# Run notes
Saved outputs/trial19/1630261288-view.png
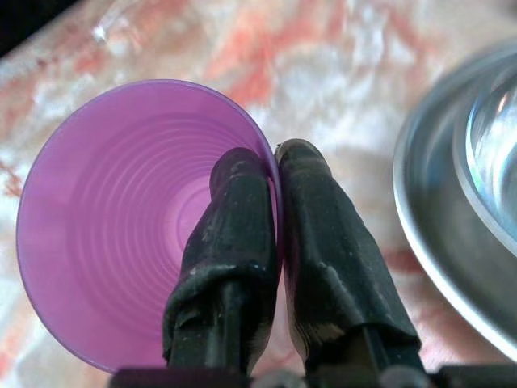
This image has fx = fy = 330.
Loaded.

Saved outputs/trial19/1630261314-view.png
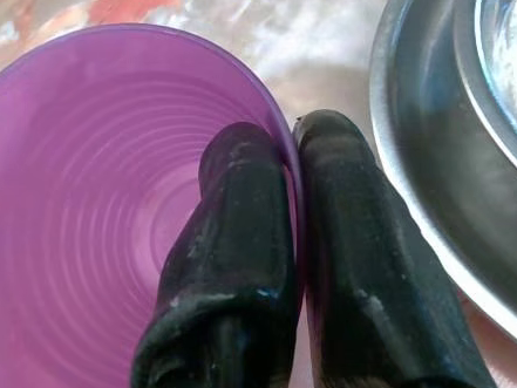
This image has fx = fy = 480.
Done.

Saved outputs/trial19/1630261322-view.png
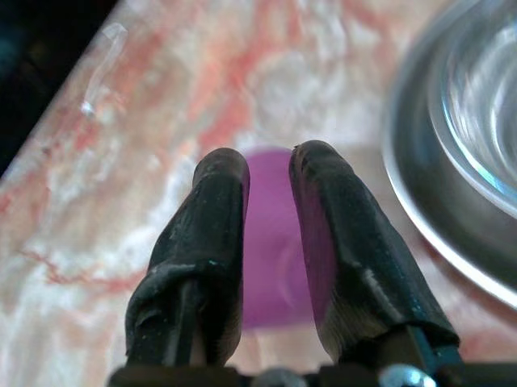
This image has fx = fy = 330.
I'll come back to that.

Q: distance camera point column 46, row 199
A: It's about 44.5 centimetres away.
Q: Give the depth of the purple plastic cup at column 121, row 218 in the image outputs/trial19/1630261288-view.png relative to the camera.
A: Somewhere near 13.8 centimetres.
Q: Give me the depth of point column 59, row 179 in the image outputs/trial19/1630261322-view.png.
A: Estimated at 45.2 centimetres.
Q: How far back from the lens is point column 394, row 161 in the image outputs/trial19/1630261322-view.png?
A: Looks like 17.3 centimetres.
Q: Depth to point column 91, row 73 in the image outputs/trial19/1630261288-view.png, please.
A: About 42.0 centimetres from the camera.
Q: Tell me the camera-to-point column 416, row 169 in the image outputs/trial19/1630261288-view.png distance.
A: 17.6 centimetres, roughly.
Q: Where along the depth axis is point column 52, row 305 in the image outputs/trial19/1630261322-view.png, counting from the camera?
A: The camera is 33.1 centimetres from point column 52, row 305 in the image outputs/trial19/1630261322-view.png.
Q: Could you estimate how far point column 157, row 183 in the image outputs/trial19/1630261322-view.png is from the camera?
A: It's about 32.7 centimetres away.
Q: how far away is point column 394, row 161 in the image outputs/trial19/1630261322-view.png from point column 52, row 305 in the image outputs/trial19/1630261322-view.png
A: Somewhere around 34.9 centimetres.
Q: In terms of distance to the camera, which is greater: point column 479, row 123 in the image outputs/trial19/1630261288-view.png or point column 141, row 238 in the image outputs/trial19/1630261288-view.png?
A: That's point column 479, row 123 in the image outputs/trial19/1630261288-view.png.
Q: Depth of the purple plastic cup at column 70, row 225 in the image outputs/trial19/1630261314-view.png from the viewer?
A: Roughly 13.9 centimetres.
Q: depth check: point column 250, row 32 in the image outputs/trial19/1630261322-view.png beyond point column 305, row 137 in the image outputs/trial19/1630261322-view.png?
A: Yes
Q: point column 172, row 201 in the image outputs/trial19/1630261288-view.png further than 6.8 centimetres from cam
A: Yes
